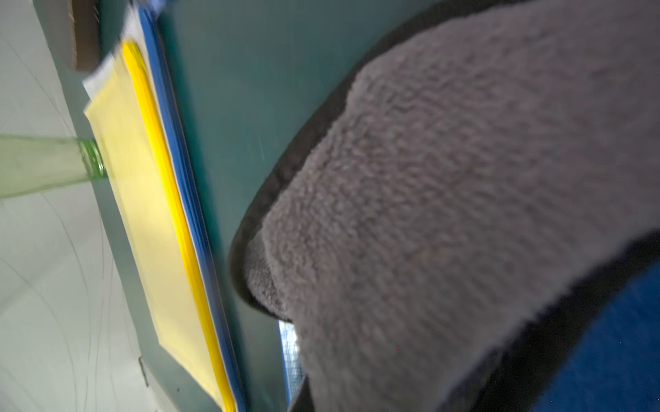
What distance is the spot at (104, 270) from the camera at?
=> ~49.5 cm
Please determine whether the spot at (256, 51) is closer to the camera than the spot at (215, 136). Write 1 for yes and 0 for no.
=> 1
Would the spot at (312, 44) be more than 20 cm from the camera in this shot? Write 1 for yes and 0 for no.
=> 0
